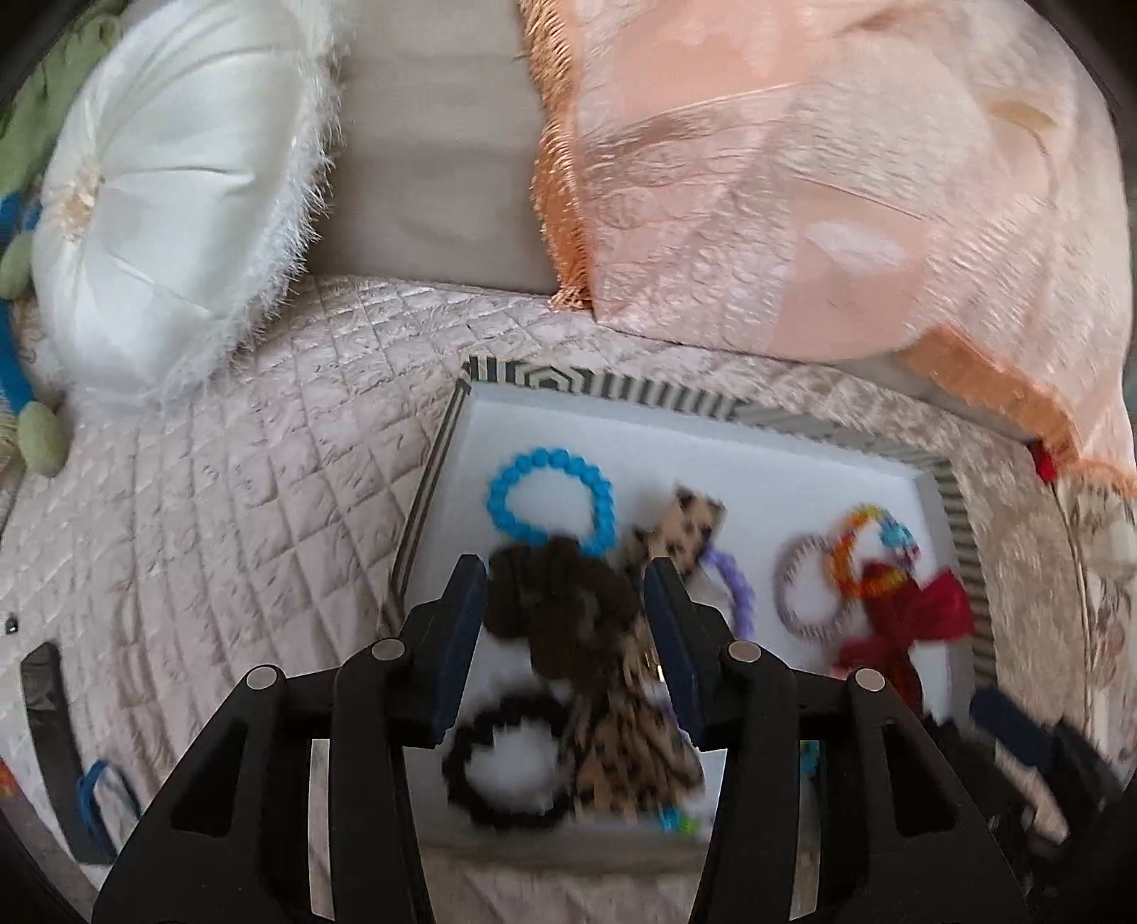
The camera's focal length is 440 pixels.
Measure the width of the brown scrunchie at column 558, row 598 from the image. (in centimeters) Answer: My estimate is 4.3 cm.
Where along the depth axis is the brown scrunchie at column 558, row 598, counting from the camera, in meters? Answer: 0.162 m, roughly.
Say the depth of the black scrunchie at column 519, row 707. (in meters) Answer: 0.156 m from the camera.
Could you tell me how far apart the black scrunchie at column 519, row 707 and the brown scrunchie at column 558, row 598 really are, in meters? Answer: approx 0.049 m
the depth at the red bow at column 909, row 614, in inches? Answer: 6.9 in from the camera.
